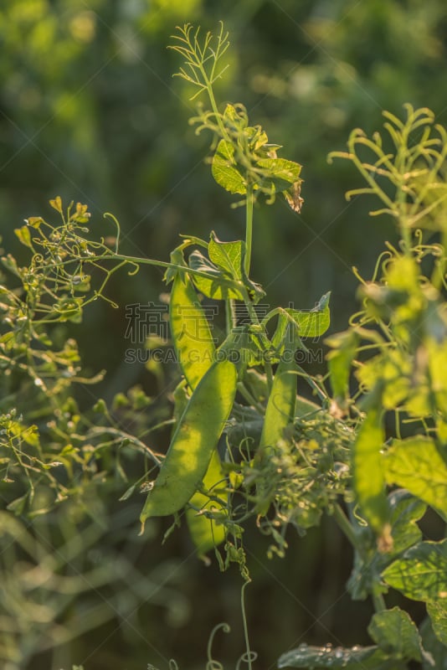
How much distance separates the camera from the pea pod @ [278, 416]? No need to be exact.
=> 464 millimeters
How far apart are the pea pod @ [278, 416] and the surface at [74, 234] in real space, point to point? No need to be exact.
=> 106 millimeters
How far is the surface at [74, 234] beyond the surface at [439, 337] as seen from the camera? No need to be exact.
=> 133 millimeters
